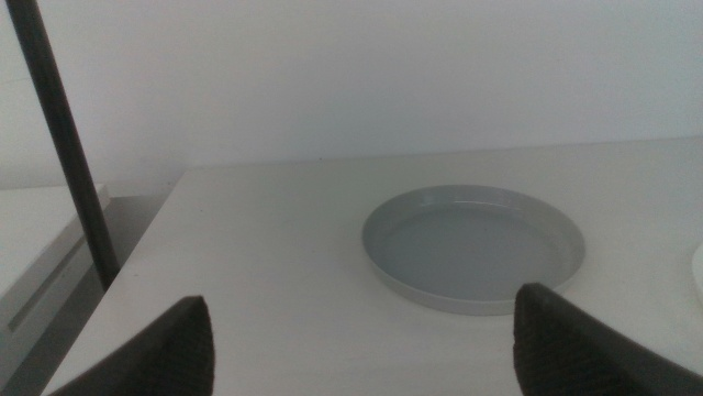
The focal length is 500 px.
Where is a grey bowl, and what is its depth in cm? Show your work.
Location: (465, 241)
Endpoints: (364, 244), (583, 256)
Size in the image = √((583 - 364)² + (256 - 244)²) = 219 px
Real size ≈ 18.2 cm
Distance from the camera = focal length × real size / size in the image = 500 × 18.2 / 219 = 41.6 cm
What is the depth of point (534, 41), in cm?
57.7
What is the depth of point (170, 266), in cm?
45.0
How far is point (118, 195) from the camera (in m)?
0.67
